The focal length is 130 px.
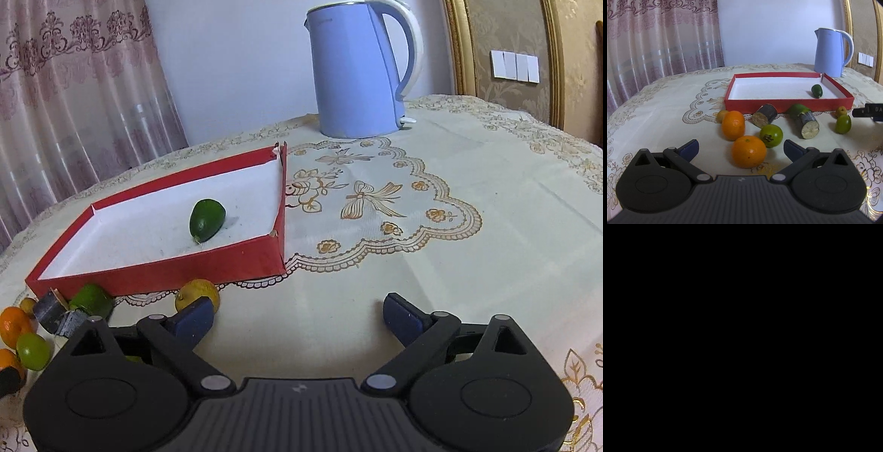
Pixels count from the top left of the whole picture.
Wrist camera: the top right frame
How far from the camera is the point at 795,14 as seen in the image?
815 millimetres

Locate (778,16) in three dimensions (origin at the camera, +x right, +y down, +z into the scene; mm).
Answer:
(327, -824, 891)

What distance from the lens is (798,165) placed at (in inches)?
2.71

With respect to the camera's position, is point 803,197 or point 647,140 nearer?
point 803,197

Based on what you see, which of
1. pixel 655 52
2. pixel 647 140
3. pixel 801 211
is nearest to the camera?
pixel 801 211

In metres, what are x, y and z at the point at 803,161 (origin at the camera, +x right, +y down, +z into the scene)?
(0.040, 0.034, 0.073)

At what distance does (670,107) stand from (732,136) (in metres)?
0.228

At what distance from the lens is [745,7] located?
0.948m

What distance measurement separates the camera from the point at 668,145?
0.632ft

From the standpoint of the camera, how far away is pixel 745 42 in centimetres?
114.6

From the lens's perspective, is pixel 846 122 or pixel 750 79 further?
pixel 750 79

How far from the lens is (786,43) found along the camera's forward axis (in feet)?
3.316

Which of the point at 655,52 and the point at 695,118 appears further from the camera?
the point at 655,52

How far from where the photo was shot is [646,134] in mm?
217

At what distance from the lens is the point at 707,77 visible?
52.9 centimetres

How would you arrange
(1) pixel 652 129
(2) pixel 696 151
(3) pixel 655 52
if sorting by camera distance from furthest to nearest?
(3) pixel 655 52
(1) pixel 652 129
(2) pixel 696 151

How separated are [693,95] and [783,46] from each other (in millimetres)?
1005

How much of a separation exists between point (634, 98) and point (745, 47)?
3.515 ft

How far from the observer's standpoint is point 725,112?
23.6cm

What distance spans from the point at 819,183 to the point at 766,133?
0.123 m

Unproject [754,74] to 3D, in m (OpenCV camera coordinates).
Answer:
(0.039, -0.112, 0.399)

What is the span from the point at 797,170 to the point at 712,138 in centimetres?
16.3

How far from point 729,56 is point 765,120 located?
1239 millimetres
